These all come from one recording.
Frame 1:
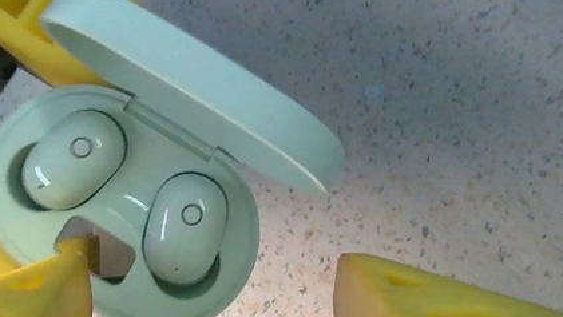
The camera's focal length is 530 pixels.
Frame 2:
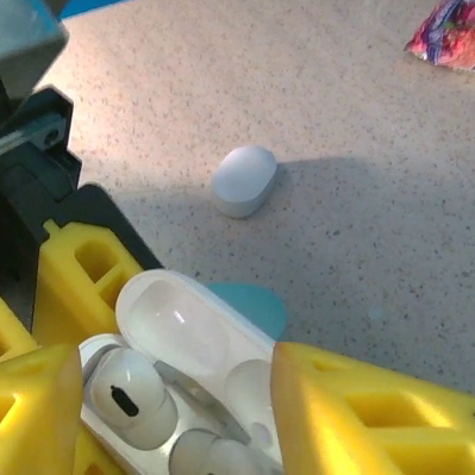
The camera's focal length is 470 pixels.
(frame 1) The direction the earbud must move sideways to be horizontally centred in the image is right.
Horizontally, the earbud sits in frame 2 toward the left.
